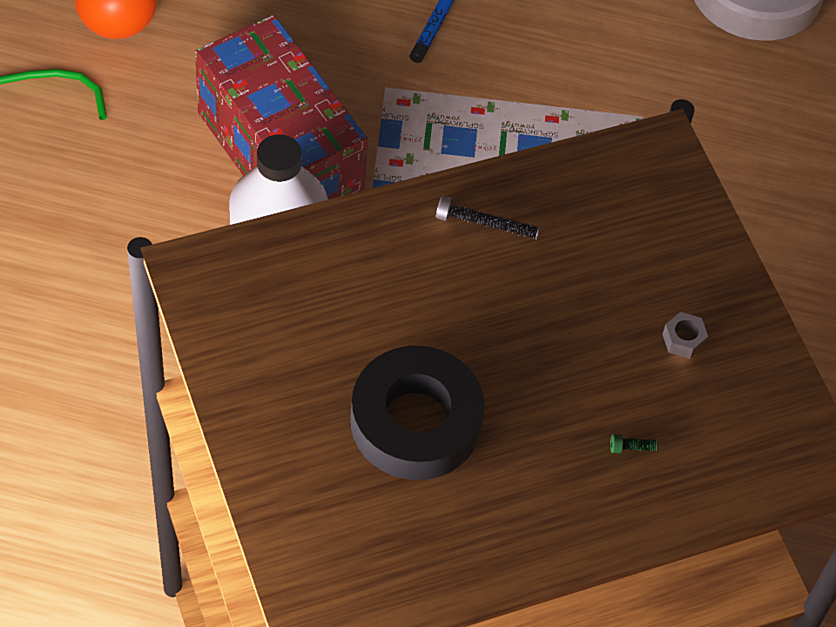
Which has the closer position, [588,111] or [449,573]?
[449,573]

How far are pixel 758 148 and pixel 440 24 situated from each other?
0.279 meters

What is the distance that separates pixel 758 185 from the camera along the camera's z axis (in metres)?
1.625

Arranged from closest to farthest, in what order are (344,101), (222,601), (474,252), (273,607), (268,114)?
(273,607)
(474,252)
(222,601)
(268,114)
(344,101)

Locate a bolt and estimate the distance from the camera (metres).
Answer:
(483, 219), 1.059 metres

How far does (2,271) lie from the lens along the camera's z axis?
60.60 inches

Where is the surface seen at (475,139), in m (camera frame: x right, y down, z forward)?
(0.046, -0.139, 1.631)

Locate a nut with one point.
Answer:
(690, 326)

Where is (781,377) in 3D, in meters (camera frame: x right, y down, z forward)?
(0.184, 0.032, 1.031)

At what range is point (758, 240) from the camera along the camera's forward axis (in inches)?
62.89

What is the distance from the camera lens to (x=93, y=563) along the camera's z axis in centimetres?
141.9

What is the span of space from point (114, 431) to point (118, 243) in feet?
0.534

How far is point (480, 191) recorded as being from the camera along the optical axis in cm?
107.9

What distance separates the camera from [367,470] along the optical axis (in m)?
0.989

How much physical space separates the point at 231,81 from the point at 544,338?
58.2 cm

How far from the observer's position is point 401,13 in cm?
169.4

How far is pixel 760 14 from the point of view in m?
1.674

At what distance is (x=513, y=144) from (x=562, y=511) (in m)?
0.687
